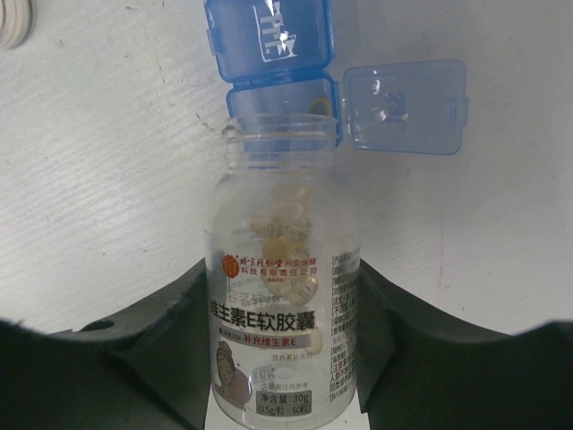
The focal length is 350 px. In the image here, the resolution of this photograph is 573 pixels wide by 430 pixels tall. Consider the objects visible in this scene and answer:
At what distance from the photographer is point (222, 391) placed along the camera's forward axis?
105 millimetres

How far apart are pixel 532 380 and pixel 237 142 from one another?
84mm

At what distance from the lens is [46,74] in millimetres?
145

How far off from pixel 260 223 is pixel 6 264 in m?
0.19

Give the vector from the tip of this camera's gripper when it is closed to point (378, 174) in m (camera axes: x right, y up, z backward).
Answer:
(0.042, 0.037, -0.005)

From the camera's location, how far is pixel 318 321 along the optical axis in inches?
3.83

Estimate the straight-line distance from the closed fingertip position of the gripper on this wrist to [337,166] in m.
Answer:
0.05

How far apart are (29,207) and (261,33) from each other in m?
0.15

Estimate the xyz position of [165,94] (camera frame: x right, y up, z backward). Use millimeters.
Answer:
(-51, 51, -145)

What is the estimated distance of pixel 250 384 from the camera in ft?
0.32

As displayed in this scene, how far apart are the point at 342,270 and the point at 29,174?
16.1cm

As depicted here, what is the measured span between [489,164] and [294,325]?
11.3cm

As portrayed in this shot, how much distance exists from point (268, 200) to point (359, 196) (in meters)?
0.08

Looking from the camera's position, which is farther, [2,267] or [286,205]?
[2,267]

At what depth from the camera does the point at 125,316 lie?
79mm

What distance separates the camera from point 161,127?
0.499 ft

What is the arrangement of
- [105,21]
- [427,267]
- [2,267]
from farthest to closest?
1. [2,267]
2. [427,267]
3. [105,21]

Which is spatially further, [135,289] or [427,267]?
[135,289]

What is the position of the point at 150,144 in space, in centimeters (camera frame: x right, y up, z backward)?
(-6.2, 3.3, -15.6)

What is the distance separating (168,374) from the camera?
77mm

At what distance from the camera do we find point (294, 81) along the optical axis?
0.12 metres

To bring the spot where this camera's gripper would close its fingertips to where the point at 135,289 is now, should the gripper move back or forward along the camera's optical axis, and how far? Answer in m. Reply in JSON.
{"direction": "forward", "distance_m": 0.049}

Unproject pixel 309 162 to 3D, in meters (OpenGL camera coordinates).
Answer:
(0.006, 0.015, -0.099)

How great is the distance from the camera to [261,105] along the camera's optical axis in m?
0.12

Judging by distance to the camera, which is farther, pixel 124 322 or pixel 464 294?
pixel 464 294

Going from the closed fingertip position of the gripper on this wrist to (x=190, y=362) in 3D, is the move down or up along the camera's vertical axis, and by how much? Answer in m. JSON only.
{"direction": "down", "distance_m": 0.021}

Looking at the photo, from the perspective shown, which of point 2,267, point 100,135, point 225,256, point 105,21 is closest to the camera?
point 225,256
